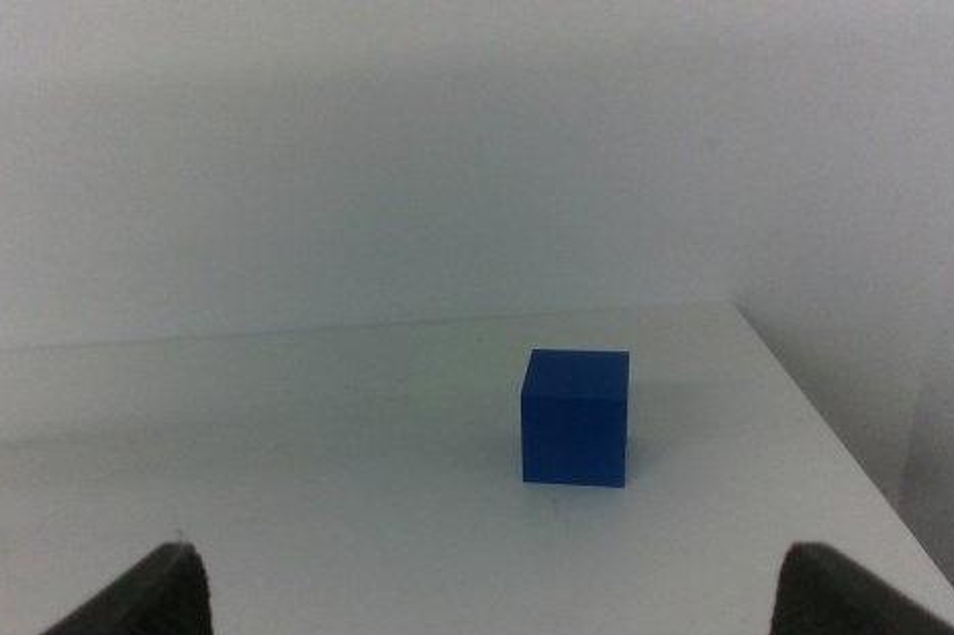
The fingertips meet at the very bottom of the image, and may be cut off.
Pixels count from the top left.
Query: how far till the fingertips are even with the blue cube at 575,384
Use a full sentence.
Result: The approach-axis offset between the TCP and the blue cube at 575,384 is 31.9 centimetres.
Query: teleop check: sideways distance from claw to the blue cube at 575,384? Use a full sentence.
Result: The lateral shift required before the jaws line up with the blue cube at 575,384 is 5.9 centimetres right.
